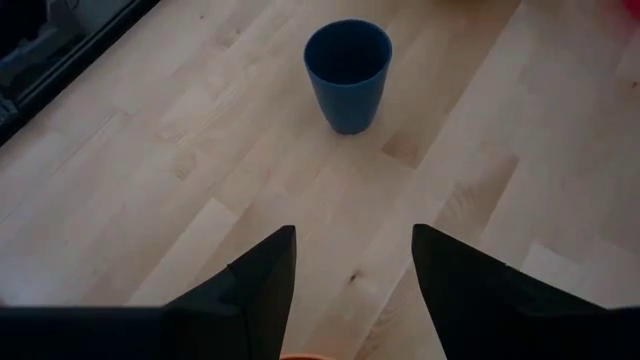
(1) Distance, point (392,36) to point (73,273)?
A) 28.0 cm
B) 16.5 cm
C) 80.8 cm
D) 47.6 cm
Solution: D
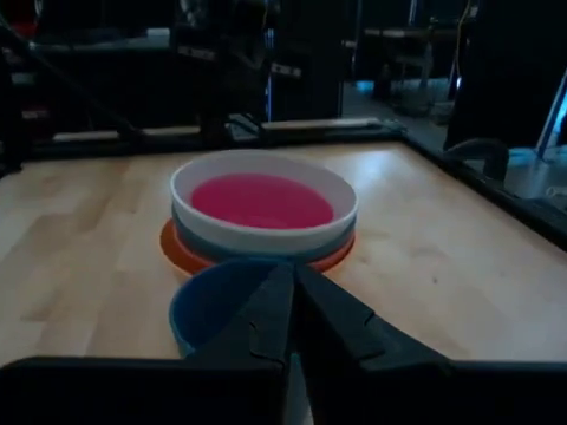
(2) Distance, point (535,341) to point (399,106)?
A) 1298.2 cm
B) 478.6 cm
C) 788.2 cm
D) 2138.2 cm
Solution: B
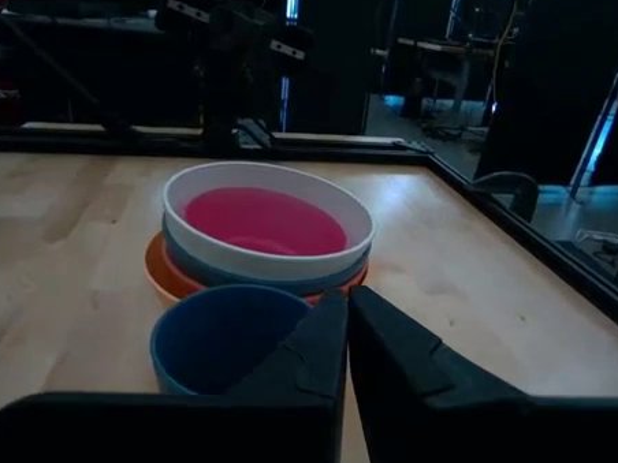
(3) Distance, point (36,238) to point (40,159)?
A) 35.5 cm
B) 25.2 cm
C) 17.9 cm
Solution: B
